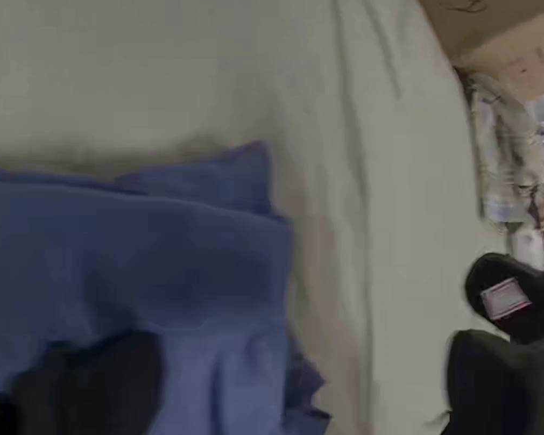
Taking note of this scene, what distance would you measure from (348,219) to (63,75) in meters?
0.218

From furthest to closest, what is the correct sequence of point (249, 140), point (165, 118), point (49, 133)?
point (249, 140)
point (165, 118)
point (49, 133)

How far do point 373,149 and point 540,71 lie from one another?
770 millimetres

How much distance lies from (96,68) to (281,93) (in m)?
0.133

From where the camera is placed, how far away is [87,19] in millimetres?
141

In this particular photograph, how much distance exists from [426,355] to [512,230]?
396 millimetres

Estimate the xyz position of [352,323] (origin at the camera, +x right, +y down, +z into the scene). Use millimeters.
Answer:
(59, 80, 216)

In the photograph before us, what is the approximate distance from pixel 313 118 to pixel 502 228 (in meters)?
0.493

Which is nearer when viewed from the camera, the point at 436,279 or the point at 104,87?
the point at 104,87

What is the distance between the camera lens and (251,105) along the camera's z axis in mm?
201

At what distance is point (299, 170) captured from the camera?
215 mm

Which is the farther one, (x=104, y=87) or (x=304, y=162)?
(x=304, y=162)

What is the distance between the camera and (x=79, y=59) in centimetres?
13.8

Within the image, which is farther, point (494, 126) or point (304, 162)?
point (494, 126)

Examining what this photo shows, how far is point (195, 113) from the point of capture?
6.92 inches

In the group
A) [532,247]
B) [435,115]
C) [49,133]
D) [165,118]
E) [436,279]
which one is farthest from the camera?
[532,247]

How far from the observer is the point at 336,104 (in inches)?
10.09

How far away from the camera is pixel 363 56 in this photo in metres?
0.306

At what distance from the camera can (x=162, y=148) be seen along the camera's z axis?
0.160 metres

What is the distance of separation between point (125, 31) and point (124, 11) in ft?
0.061

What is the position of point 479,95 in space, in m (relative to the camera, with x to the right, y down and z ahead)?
(0.435, -0.256, 0.510)

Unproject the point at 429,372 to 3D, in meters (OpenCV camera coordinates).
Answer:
(0.160, 0.166, 0.266)

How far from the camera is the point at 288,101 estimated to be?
22.2 centimetres
